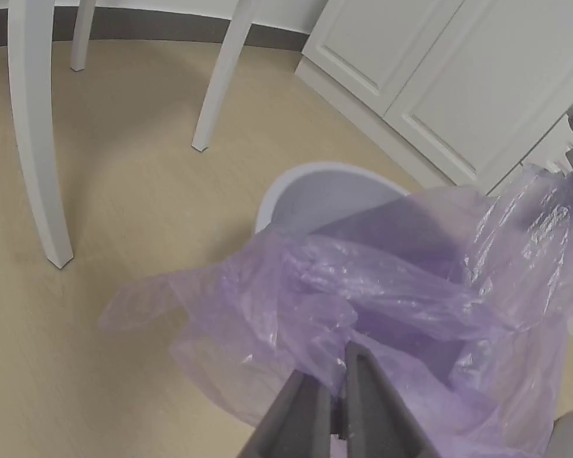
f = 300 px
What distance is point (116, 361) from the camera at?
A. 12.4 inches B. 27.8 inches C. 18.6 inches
A.
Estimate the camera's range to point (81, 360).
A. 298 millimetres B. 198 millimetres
A.
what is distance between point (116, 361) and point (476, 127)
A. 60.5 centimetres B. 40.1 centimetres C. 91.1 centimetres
C.
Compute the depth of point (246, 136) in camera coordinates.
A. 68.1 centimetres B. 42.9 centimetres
A.
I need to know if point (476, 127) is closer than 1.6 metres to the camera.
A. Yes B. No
A.
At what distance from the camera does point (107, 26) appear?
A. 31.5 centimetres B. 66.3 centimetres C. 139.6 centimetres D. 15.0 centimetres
B.
